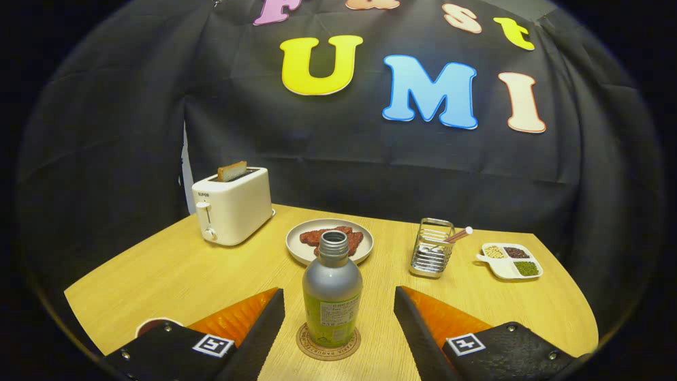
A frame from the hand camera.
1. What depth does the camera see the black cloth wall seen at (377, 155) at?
approx. 718mm
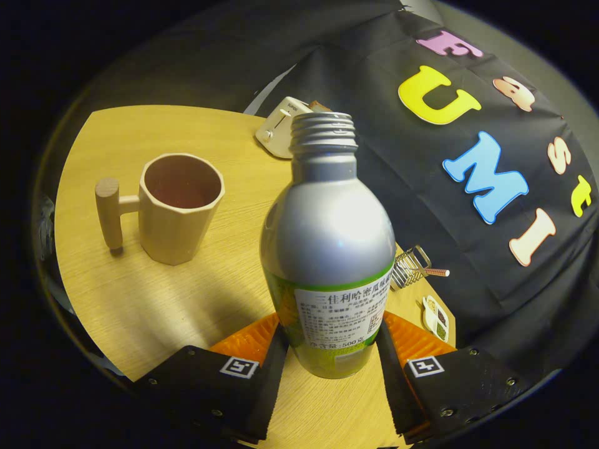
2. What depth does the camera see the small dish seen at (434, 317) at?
approx. 390mm
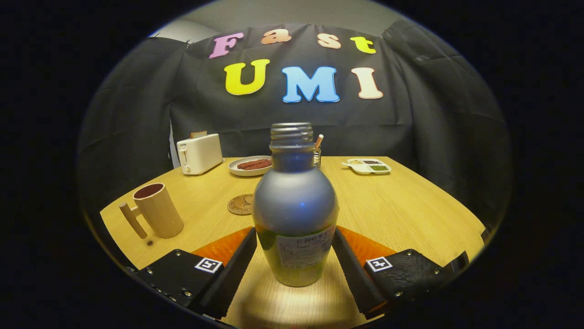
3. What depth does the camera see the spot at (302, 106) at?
approx. 765mm
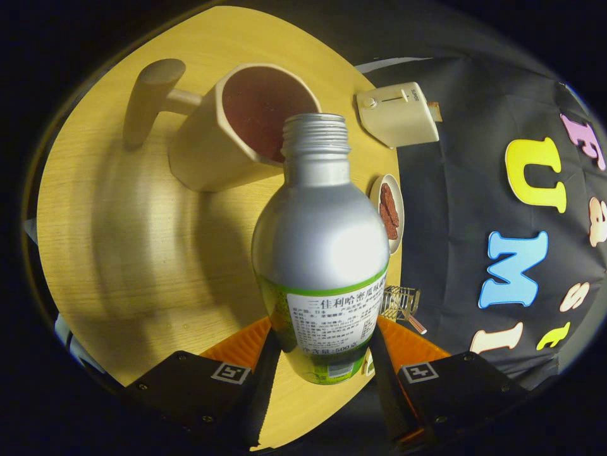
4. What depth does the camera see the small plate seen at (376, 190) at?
approx. 413mm
